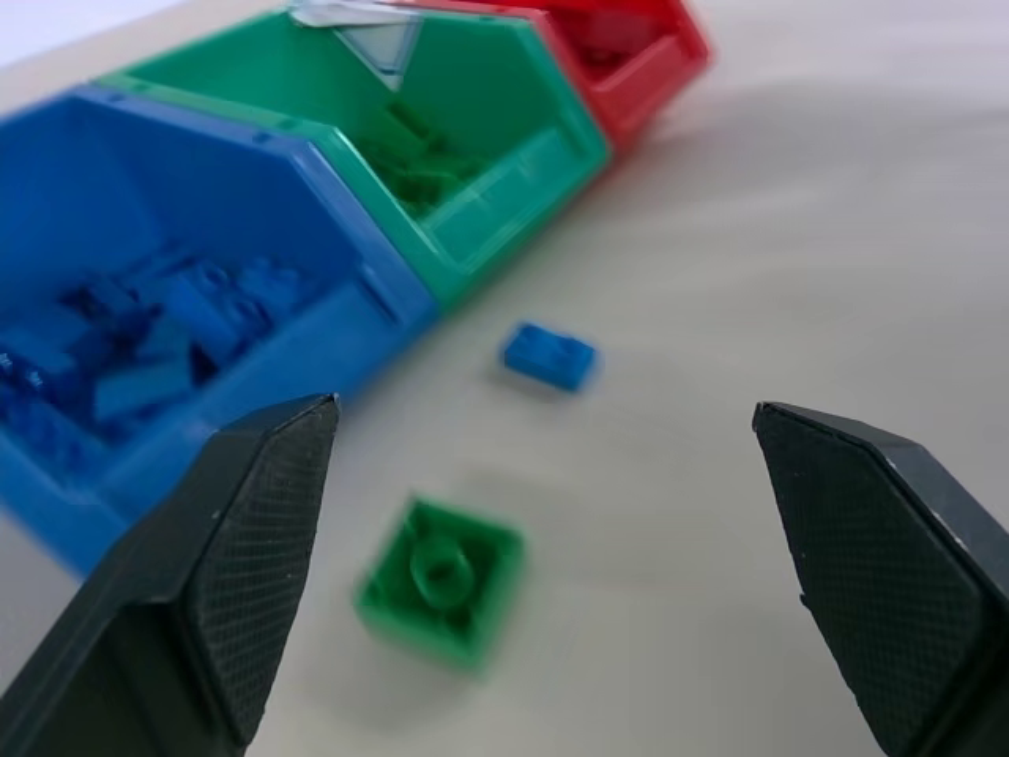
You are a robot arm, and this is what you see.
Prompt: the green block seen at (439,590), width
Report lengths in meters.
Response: 0.034 m.

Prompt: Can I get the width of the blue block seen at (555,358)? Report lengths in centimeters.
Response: 1.7 cm.

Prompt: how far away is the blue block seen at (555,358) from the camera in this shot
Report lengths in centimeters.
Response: 21.4 cm.

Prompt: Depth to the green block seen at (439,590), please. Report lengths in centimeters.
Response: 14.9 cm.

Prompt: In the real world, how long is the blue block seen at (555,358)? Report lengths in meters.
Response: 0.030 m.

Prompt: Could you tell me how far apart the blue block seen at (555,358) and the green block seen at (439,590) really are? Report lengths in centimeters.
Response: 9.3 cm.

